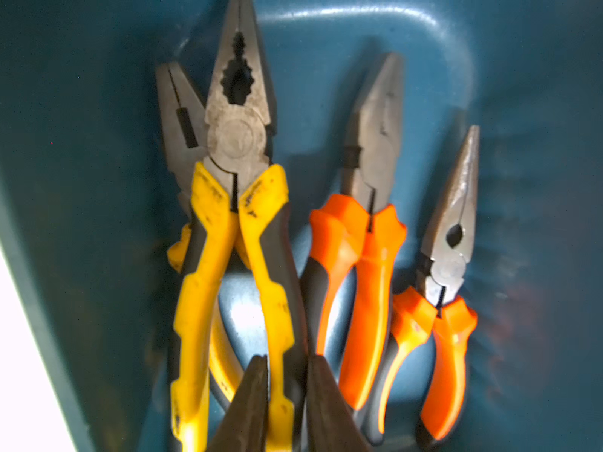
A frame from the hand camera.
[INFO] the spot at (103,383) or the spot at (446,208) nearer camera: the spot at (103,383)
[INFO] point-to-point distance the spot at (399,297)–the spot at (104,376): 12.3 centimetres
[INFO] line length the spot at (446,208) to the spot at (484,17): 7.0 centimetres
[INFO] the spot at (104,376) depth from viewpoint: 7.3 centimetres
